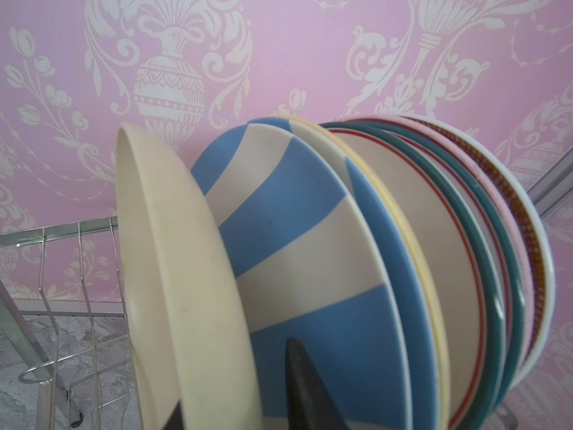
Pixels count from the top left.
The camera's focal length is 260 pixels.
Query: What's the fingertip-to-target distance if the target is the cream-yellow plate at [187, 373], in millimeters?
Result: 42 millimeters
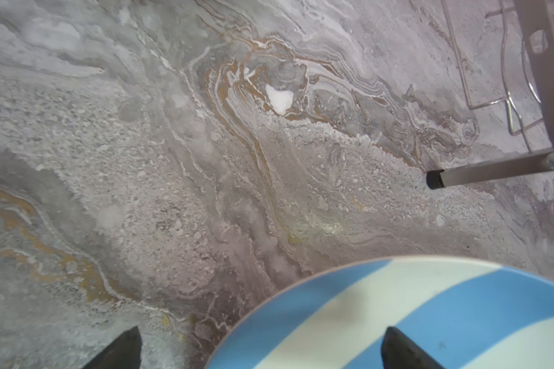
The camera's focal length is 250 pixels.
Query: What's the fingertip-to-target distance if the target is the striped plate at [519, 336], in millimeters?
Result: 104 millimeters
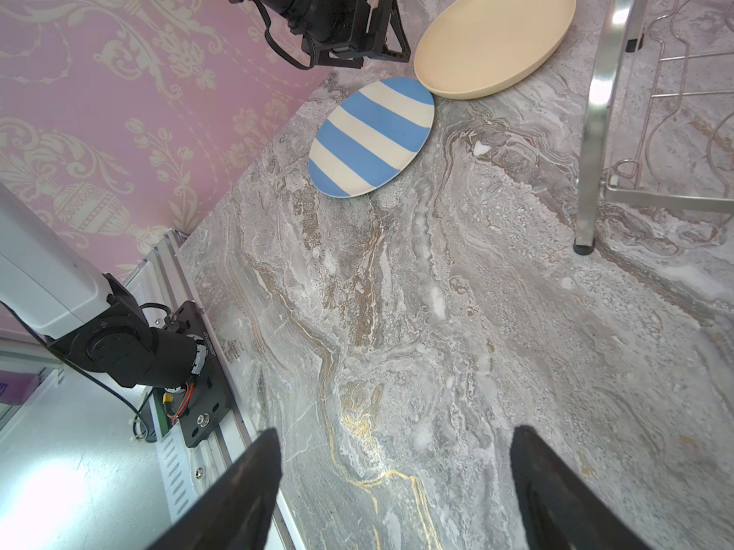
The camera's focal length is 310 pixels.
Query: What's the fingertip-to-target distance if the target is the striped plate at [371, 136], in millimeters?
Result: 422 millimeters
